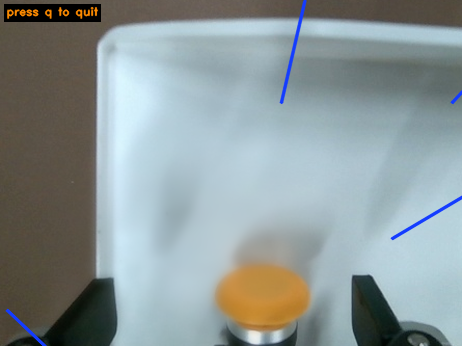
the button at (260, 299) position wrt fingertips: right by 1.1 cm / down by 0.2 cm / back by 0.9 cm
